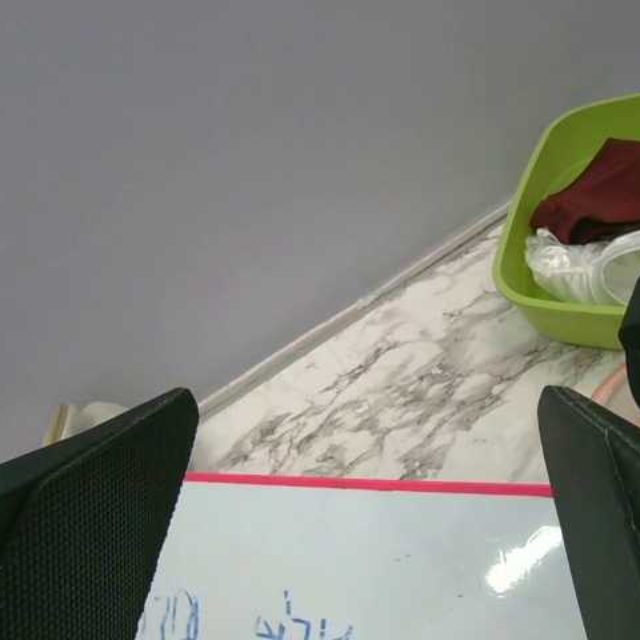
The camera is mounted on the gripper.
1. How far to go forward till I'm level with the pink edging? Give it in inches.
3.1 in in the pointing direction.
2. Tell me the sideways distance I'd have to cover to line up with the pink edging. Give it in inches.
3.7 in to the left, more or less.
